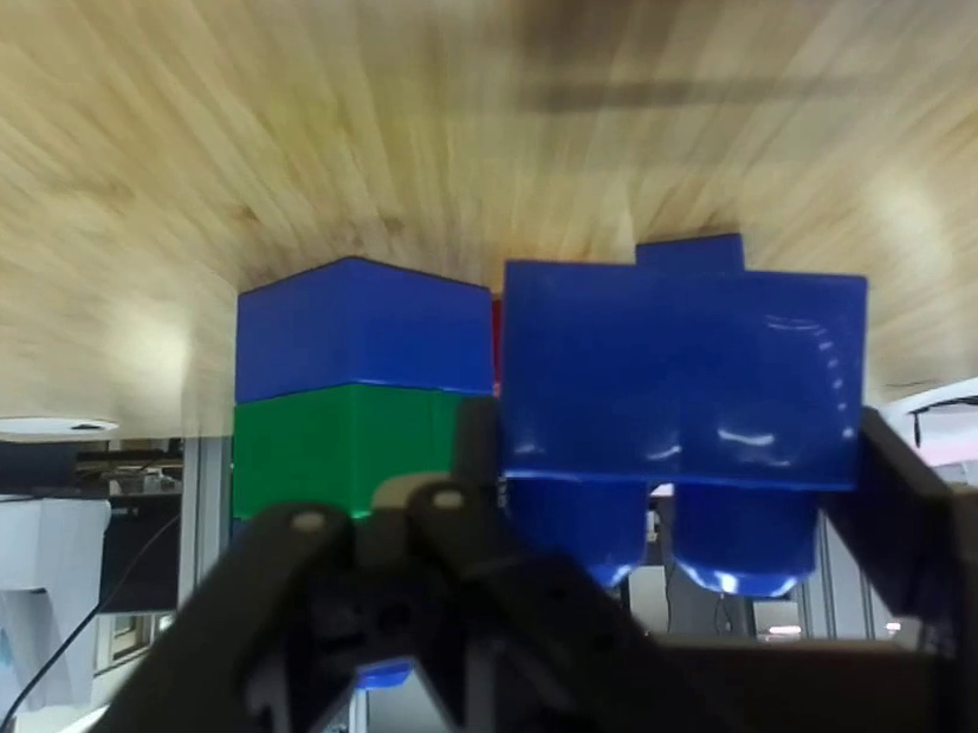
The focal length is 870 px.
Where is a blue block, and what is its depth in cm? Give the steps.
Position in the image: (682, 375)
Opposite edges: (504, 369), (861, 383)
Apparent size = √((861 − 504)² + (383 − 369)²) = 357 px
Real size ≈ 5.9 cm
Distance from the camera = focal length × real size / apparent size = 870 × 5.9 / 357 = 14.4 cm
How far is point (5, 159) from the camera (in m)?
0.177
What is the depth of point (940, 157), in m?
0.195
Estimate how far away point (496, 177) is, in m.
0.197
